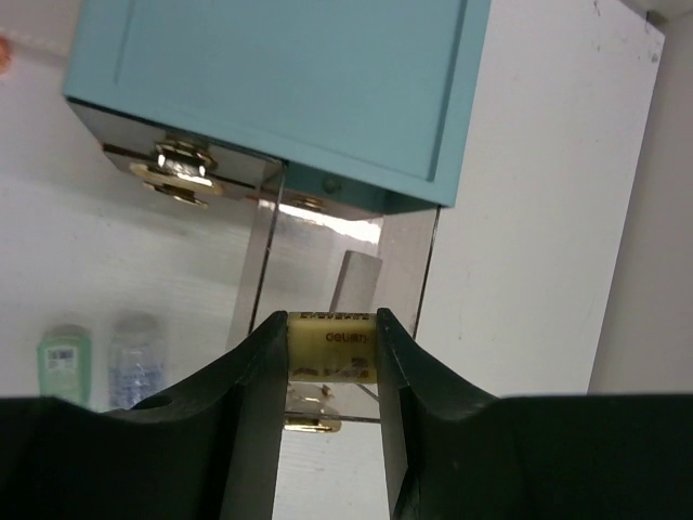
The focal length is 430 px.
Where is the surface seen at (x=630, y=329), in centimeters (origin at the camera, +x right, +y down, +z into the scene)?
(29.2, 6.9, 43.8)

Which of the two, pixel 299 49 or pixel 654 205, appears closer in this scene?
pixel 299 49

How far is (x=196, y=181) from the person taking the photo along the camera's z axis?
184mm

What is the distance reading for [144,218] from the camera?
0.933 feet

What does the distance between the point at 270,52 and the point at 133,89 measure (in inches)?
2.09

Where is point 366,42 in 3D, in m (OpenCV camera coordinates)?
(0.008, -0.095, 0.184)

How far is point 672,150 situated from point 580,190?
0.113 m

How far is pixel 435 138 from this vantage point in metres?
0.200

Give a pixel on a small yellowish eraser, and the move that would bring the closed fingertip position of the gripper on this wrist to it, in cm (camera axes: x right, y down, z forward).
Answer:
[332, 345], offset (0.1, 0.1, -4.1)

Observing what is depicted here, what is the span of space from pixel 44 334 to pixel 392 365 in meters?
0.265

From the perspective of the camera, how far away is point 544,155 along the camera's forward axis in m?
0.415

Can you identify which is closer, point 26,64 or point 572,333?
point 26,64

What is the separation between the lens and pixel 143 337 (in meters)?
0.286

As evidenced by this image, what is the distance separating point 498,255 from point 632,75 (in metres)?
0.266

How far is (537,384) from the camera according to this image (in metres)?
0.423

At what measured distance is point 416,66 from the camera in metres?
0.194

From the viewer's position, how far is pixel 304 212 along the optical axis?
324mm

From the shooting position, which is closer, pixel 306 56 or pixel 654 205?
pixel 306 56
